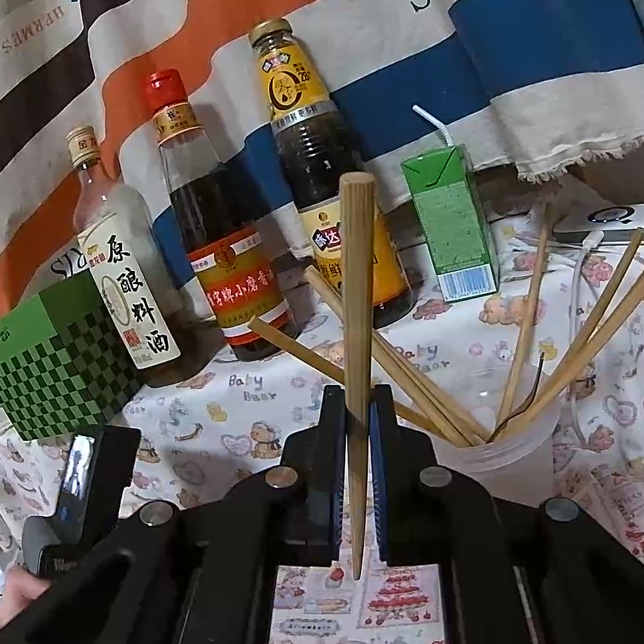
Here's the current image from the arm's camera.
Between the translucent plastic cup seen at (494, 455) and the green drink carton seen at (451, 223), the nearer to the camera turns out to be the translucent plastic cup.
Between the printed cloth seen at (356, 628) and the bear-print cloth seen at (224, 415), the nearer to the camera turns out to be the printed cloth.
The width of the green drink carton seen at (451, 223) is 4 cm.
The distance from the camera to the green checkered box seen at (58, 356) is 28 cm.
